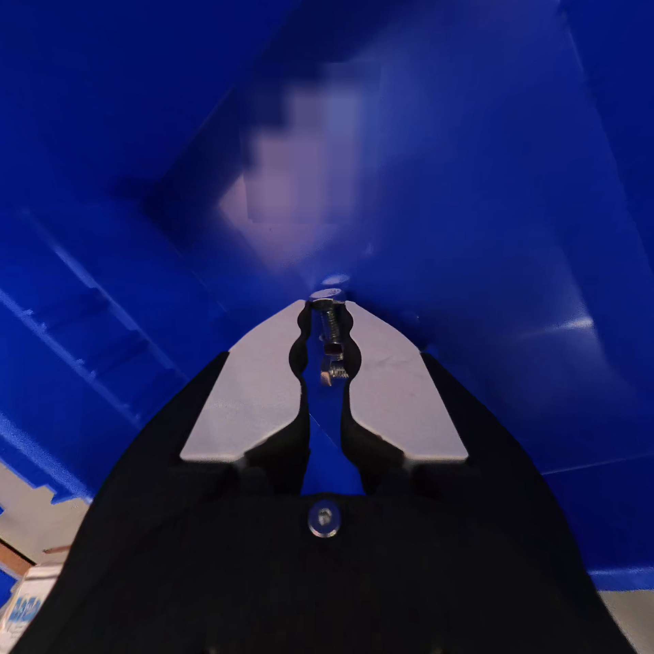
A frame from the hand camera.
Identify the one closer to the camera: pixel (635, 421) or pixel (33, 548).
pixel (635, 421)
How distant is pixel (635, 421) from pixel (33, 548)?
143.6 centimetres
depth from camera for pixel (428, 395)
7.8 centimetres
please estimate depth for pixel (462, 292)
13.4 centimetres
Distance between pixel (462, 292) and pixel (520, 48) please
8.8 centimetres
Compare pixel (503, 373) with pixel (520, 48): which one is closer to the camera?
pixel (520, 48)
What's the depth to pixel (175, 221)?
15.2 centimetres
